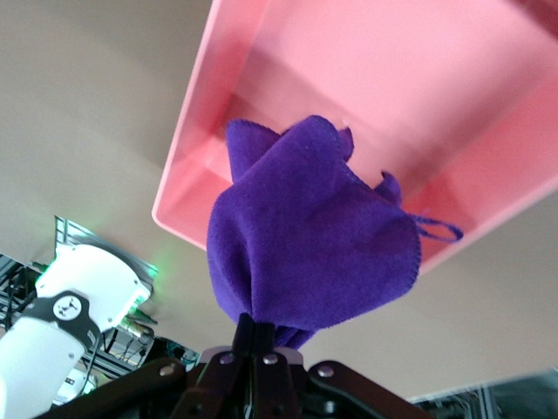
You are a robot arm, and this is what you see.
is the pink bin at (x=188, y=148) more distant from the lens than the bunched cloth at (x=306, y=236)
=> Yes
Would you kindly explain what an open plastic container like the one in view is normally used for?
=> It is normally used for holding or storing items.
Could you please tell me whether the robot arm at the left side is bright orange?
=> No, it's white.
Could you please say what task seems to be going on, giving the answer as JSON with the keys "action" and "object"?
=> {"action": "picking up or placing", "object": "purple cloth"}
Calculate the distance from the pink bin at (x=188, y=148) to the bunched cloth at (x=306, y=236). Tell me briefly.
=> Looks like 0.201 m.
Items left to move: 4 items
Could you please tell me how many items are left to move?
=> 4 items
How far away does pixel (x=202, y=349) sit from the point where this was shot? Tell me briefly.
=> Its depth is about 0.804 m.
